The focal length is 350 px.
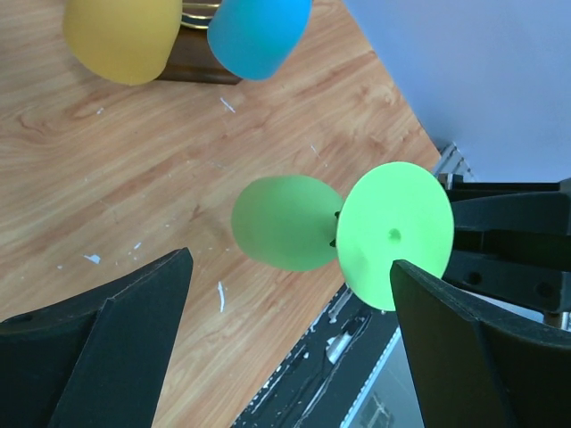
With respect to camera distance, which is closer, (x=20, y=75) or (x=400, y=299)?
(x=400, y=299)

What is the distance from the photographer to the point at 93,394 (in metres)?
0.08

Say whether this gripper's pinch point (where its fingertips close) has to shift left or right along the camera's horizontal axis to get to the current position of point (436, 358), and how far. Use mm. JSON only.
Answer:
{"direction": "right", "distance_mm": 43}

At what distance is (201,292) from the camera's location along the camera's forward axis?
385mm

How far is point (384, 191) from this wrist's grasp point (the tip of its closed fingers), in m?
0.06

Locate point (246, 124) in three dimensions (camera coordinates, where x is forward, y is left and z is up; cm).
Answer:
(47.3, 6.0, 12.6)

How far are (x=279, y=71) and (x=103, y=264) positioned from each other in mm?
370

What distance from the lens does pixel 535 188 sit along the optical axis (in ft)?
0.65

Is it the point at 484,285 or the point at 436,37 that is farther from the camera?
the point at 436,37

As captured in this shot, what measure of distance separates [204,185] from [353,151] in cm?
27.2

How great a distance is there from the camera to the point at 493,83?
65.0 cm

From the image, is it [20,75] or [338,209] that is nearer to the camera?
[338,209]

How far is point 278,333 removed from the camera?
425 millimetres

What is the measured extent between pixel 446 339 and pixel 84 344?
8.9cm

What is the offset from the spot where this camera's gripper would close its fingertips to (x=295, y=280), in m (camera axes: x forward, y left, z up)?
(0.307, -0.007, -0.064)

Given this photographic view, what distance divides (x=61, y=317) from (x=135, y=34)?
24.2cm

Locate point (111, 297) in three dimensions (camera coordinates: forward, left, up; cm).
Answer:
(9.0, 4.7, -2.1)

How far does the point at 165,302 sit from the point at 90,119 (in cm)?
32.4

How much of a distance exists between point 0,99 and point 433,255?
0.40 metres

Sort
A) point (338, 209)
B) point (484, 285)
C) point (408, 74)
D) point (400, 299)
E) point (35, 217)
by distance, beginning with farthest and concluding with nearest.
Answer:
point (408, 74) → point (35, 217) → point (338, 209) → point (484, 285) → point (400, 299)

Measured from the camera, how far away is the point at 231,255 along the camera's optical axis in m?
0.41

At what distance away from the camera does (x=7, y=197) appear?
0.31 meters

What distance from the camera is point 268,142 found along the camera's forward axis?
0.49 meters

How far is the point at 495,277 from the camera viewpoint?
0.607ft

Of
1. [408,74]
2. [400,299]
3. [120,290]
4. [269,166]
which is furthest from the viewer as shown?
[408,74]

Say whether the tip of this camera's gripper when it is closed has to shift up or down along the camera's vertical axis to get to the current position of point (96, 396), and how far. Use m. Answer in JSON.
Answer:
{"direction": "down", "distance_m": 0.023}

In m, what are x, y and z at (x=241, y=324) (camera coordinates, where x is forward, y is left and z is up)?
(0.402, 0.057, -0.123)
